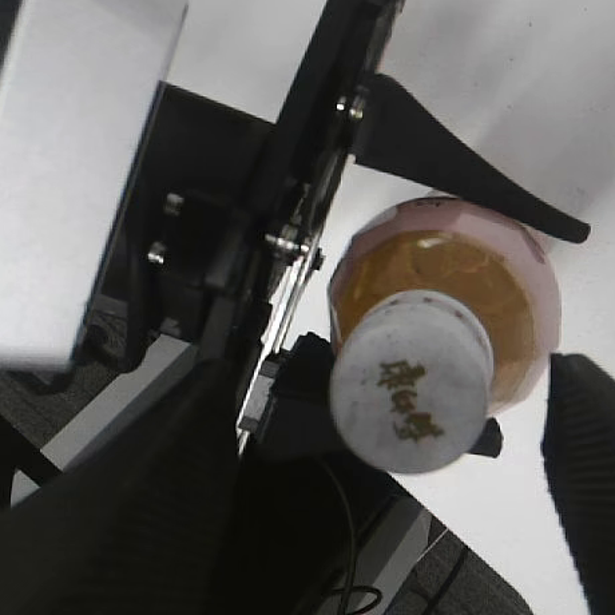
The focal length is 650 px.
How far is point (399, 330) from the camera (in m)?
0.124
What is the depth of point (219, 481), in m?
0.109
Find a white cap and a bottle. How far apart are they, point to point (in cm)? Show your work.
White cap: at (412, 375), depth ≈ 12.4 cm
Bottle: at (463, 364), depth ≈ 12.4 cm
Difference across the image ≈ 1.0 cm
Depth difference = 12.4 − 12.4 = 0.0 cm
Total distance = √(difference across the image² + depth difference²) = √(1.0² + 0.0²) = 1.0 cm
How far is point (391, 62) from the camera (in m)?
0.329
